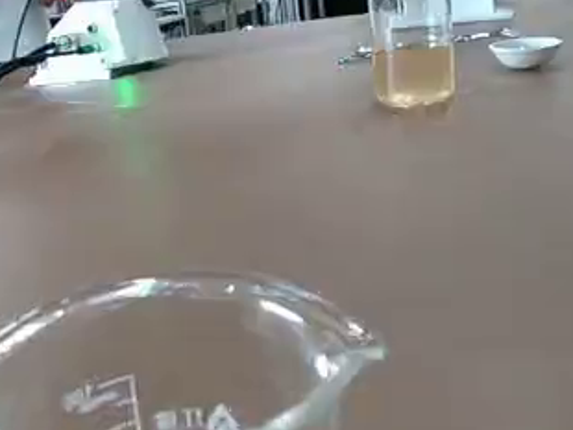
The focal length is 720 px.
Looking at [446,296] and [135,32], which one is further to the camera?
[135,32]

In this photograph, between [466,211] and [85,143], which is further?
[85,143]

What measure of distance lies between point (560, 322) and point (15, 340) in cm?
19.2

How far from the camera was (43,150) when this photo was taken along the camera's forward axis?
635 mm

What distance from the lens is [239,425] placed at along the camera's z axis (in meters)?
0.136

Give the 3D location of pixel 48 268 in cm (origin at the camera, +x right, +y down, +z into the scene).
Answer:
(-12.0, 2.7, 35.4)

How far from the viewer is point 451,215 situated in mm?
363

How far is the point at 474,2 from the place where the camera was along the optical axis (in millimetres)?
1234

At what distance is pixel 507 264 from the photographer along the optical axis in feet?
0.986

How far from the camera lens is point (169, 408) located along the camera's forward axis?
13.6 centimetres

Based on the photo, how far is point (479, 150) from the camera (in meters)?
0.468

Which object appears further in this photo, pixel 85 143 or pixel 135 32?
pixel 135 32

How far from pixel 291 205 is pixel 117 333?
0.906 feet

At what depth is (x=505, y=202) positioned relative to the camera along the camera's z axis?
0.371 meters

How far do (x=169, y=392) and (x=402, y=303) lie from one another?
0.157 metres

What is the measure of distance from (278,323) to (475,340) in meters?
0.135

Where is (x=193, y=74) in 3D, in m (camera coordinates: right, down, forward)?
(-0.136, -0.204, 1.035)

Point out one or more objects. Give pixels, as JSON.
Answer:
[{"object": "beaker", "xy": [161, 423]}]
